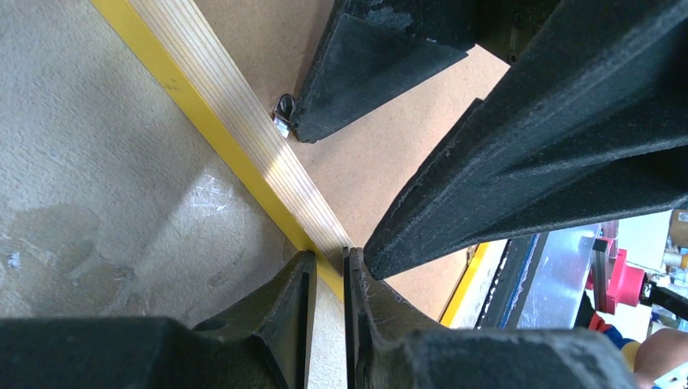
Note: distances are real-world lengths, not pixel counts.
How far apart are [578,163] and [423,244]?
3.7cm

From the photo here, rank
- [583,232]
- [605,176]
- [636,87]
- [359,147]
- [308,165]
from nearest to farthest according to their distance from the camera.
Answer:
[636,87], [605,176], [308,165], [359,147], [583,232]

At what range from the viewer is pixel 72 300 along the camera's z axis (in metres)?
0.096

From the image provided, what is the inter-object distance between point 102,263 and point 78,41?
2.37 inches

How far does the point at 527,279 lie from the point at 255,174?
1.352ft

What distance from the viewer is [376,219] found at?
0.625 feet

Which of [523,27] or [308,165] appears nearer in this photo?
[523,27]

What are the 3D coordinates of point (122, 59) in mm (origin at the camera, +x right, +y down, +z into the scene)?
(-63, -38, 95)

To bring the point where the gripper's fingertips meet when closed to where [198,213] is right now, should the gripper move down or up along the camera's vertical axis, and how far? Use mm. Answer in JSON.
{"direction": "up", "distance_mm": 20}

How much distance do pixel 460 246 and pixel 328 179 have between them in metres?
0.083

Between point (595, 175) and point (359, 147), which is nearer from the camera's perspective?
point (595, 175)

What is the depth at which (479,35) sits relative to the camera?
129 millimetres

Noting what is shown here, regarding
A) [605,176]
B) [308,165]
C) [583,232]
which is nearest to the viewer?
[605,176]

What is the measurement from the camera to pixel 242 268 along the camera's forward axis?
13.5cm

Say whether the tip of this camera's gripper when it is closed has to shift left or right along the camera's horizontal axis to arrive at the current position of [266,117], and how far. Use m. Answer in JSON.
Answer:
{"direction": "left", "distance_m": 0.018}

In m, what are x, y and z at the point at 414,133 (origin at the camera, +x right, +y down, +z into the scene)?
(0.037, -0.037, 0.201)

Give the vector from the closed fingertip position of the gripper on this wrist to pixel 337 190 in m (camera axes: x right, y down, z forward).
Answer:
(0.002, -0.028, 0.019)

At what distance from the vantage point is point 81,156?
0.302 feet

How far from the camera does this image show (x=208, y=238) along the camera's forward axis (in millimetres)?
123

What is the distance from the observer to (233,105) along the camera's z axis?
0.336 feet

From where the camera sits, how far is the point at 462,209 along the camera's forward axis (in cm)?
7.8

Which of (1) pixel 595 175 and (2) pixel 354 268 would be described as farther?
(2) pixel 354 268

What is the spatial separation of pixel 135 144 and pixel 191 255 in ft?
0.132

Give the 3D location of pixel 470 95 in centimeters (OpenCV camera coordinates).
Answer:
(8.4, -7.1, 24.0)

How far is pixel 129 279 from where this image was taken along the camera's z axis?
0.106 m

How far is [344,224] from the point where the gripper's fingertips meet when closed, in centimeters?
2.8

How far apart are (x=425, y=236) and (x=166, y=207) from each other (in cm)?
8.2
